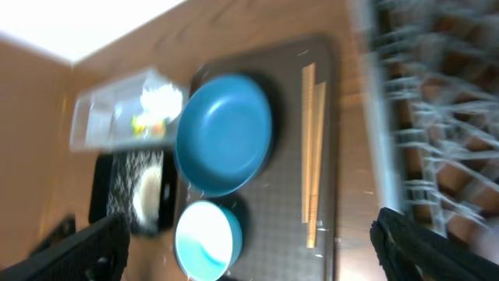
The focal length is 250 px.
What depth does the camera see the tray seen at (x=276, y=258) at?
1) 37.5 cm
2) 79.9 cm

1

What translation, sideways and vertical only, points the jaws at the tray seen at (x=276, y=258)?
1) right: 4.2 cm, then up: 24.6 cm
2) right: 4.2 cm, then down: 24.6 cm
3) left: 4.2 cm, then up: 24.6 cm
4) left: 4.2 cm, then down: 24.6 cm

2

